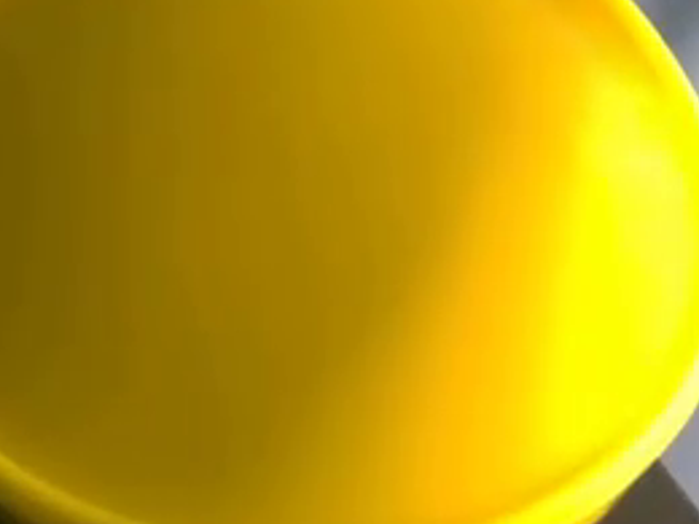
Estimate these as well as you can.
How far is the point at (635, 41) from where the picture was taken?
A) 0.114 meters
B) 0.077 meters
B) 0.077 meters
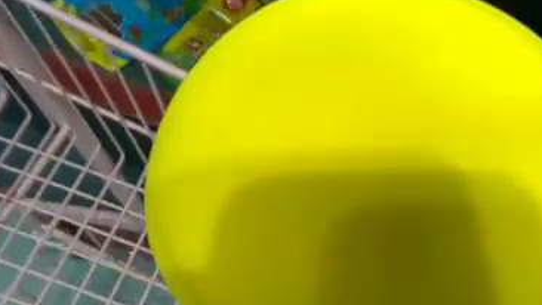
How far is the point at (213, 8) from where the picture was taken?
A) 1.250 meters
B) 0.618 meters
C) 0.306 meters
B) 0.618 meters
